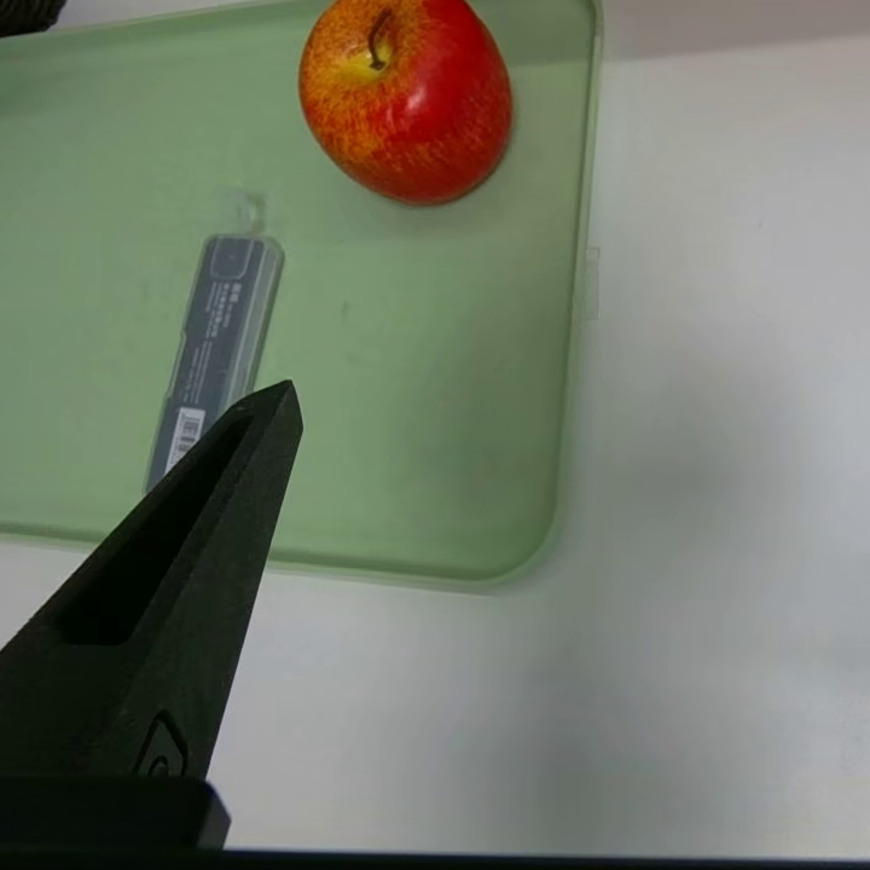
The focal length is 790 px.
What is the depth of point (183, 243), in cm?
38.0
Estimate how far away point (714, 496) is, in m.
0.289
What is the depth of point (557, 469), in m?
0.306
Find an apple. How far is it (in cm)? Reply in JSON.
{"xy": [404, 74], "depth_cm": 27.7}
